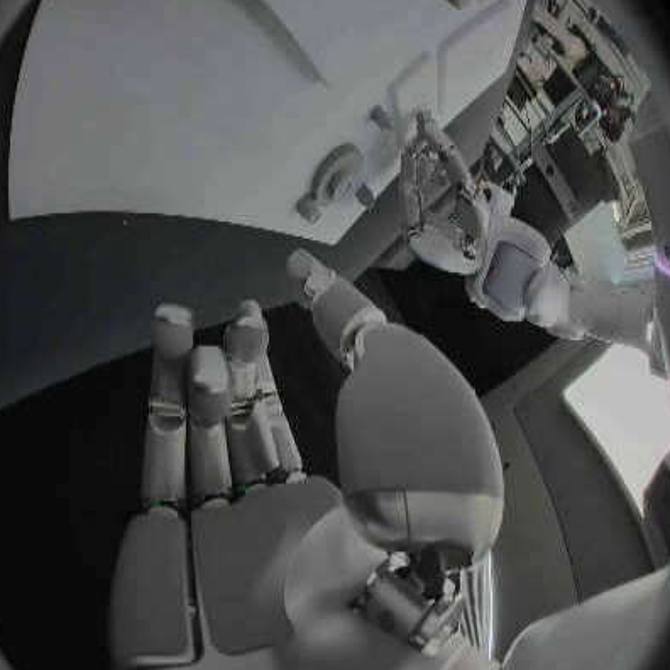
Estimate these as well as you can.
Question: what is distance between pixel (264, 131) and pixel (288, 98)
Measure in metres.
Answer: Roughly 0.023 metres in a straight line.

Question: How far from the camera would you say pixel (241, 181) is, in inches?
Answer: 5.7 inches or so.

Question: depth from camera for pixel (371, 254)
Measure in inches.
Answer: Roughly 27.4 inches.

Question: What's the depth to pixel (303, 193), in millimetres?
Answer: I'd estimate 212 millimetres.

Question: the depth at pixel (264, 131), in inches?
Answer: It's about 4.9 inches away.

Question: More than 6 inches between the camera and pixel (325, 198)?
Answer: yes

